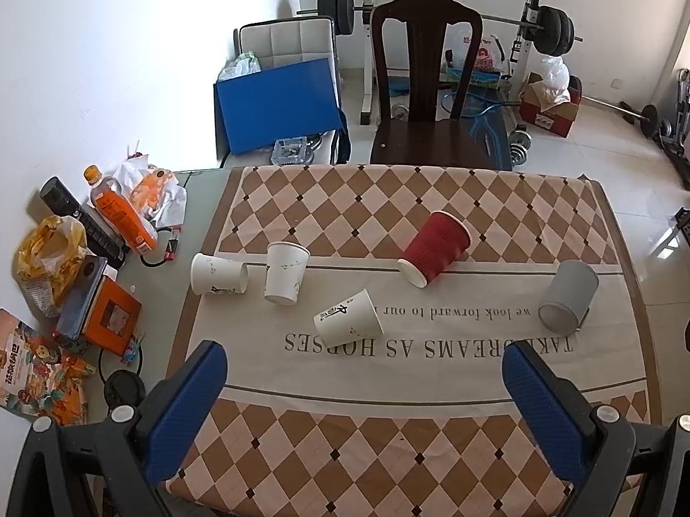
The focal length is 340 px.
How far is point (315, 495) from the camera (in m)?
0.38
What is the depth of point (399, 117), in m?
1.47
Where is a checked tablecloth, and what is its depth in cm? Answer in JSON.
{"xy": [414, 447], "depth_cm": 41.5}
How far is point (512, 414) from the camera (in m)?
0.43
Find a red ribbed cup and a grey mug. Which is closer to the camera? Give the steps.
Red ribbed cup: at (435, 247), depth ≈ 52.3 cm
Grey mug: at (569, 296), depth ≈ 45.1 cm
Comparison: 45.1 < 52.3
Closer: grey mug
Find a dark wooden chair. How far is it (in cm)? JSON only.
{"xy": [429, 93], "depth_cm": 123.3}
